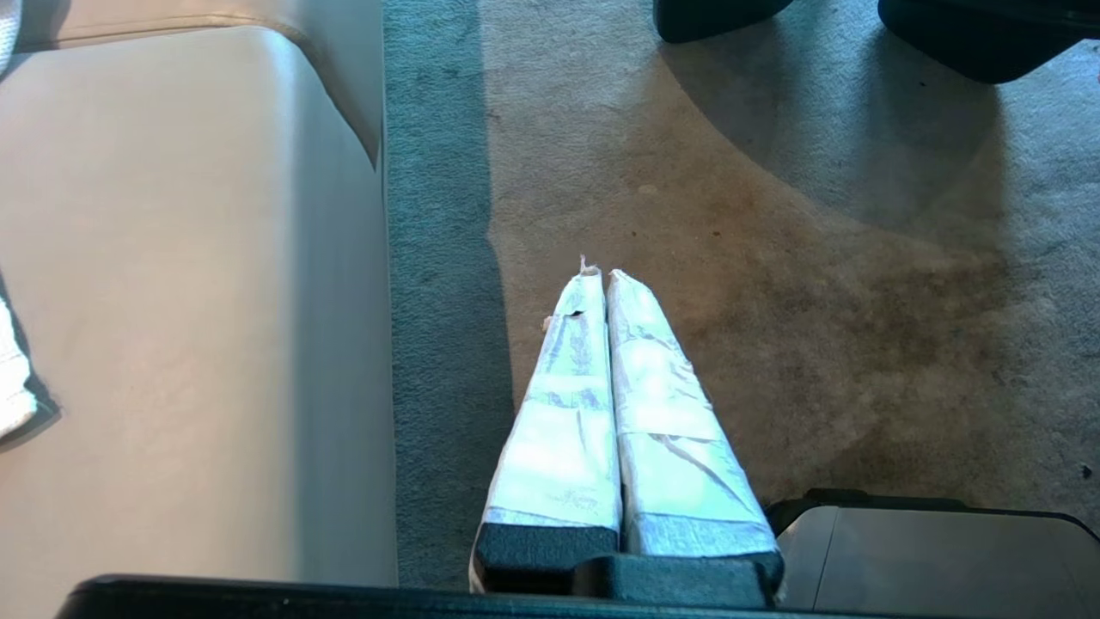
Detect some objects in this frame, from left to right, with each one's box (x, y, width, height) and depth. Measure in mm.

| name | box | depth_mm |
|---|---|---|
| beige leather couch | [0, 0, 396, 619] | 359 |
| white cloth | [0, 298, 37, 139] | 325 |

